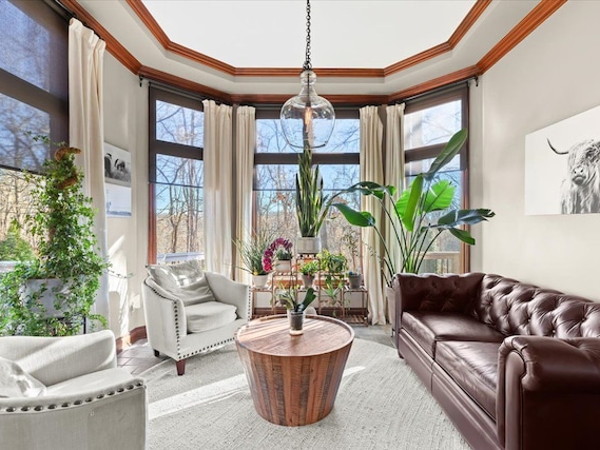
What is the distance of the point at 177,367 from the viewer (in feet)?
9.13

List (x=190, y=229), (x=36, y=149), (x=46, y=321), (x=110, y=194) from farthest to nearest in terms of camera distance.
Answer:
(x=190, y=229) → (x=110, y=194) → (x=36, y=149) → (x=46, y=321)

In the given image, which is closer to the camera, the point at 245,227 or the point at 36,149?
the point at 36,149

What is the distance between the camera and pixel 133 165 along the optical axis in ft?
12.2

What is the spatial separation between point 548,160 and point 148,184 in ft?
13.1

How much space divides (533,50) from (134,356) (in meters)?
4.54

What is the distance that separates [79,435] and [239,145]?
3810 mm

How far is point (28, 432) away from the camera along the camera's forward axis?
1063mm

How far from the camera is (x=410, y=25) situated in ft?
10.3

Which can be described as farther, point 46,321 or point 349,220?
point 349,220

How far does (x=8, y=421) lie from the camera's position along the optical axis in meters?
1.04

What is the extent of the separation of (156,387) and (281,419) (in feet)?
3.69

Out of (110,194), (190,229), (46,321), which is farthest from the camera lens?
(190,229)

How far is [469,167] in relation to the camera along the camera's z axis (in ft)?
12.5

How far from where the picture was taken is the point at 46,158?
2659 millimetres

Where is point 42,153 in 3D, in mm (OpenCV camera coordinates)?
(-1992, -556, 2630)

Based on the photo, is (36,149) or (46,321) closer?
(46,321)

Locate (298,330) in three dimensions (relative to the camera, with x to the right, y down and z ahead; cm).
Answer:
(-1, 76, 239)

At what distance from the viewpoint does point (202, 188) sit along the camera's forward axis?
4.39m

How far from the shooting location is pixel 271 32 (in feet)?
10.7

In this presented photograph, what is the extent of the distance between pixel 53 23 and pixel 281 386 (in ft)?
10.6

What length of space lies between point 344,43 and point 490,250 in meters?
2.66

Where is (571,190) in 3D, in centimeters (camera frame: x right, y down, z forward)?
(196, -25, 236)
